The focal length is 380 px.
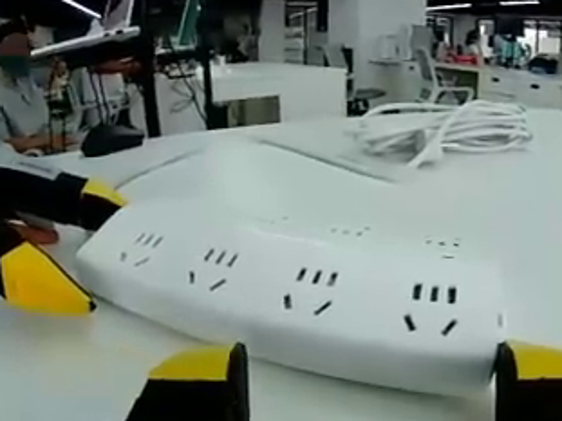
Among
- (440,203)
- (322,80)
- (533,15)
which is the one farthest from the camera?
(533,15)

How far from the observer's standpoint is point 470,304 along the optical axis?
0.397ft

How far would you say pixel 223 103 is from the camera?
1967mm

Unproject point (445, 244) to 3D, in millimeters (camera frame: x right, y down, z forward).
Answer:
(99, 22, 217)

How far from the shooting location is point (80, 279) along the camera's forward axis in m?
0.192

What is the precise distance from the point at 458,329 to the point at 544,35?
5.820m

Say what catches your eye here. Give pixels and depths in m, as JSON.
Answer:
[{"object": "power strip", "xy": [281, 293], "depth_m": 0.146}]

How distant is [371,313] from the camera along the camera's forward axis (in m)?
0.130

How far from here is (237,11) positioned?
16.767 ft

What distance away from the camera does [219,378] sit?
0.302 feet

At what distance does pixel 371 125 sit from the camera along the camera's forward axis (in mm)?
423

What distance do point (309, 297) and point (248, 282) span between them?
0.027 m

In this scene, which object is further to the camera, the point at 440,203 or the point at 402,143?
the point at 402,143

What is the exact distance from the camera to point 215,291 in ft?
0.508

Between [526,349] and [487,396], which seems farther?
[487,396]

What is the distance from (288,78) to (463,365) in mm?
2031

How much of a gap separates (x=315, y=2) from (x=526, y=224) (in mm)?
5708

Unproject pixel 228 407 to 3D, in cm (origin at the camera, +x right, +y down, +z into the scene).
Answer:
(-1.5, 4.6, 8.2)
